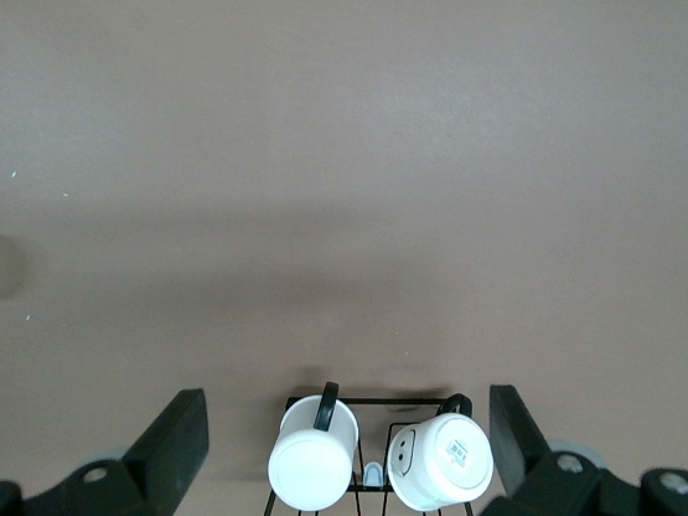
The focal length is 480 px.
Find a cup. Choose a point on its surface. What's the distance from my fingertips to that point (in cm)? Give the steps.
Where the fingertips would meet: at (349, 395), depth ~ 16.4 cm
Cup: at (310, 465), depth ~ 48.4 cm
Ahead = object depth - fingertip depth = 48.4 - 16.4 = 32.0 cm
Right of the fingertips ~ -6.1 cm
Down from the fingertips ~ 18.9 cm
Straight-line distance = sqrt(ahead**2 + right**2 + down**2) = sqrt(32.0**2 + (-6.1)**2 + 18.9**2) = 37.7 cm
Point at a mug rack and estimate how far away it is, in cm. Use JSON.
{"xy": [434, 404], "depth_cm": 63.2}
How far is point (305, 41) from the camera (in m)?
0.57
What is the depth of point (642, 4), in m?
0.57
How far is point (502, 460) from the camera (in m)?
0.13
